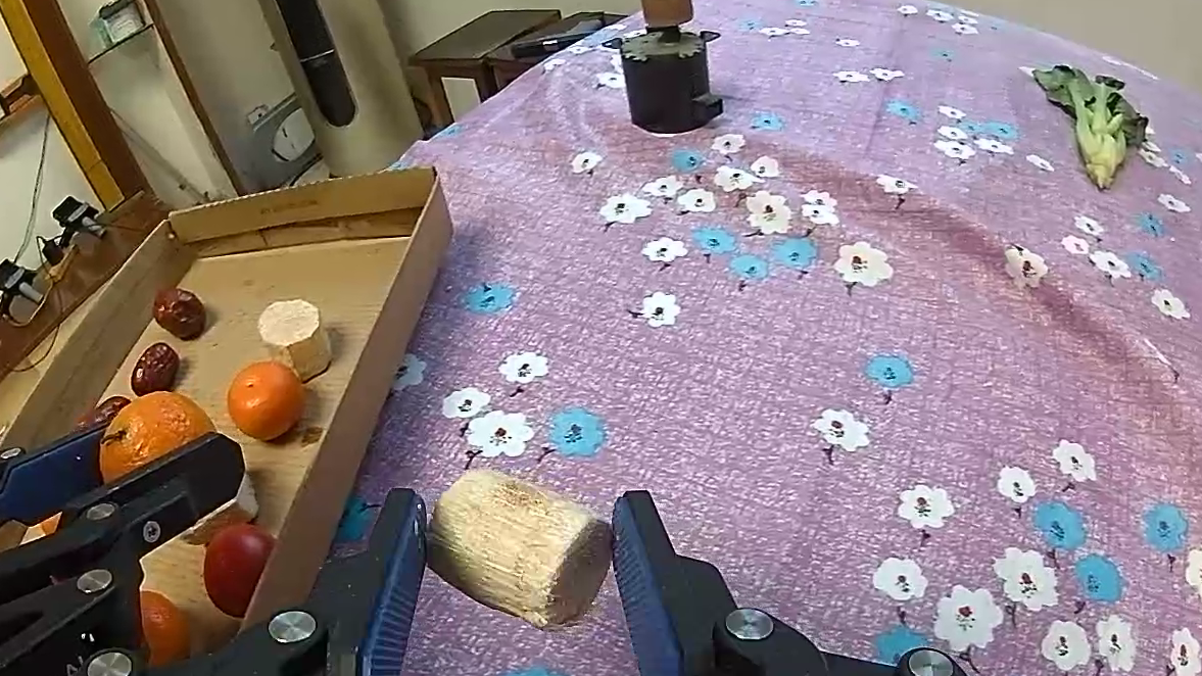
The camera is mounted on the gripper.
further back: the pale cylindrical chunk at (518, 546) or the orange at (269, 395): The orange
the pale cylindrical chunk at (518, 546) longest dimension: 4 cm
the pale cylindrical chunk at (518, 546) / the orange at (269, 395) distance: 16 cm
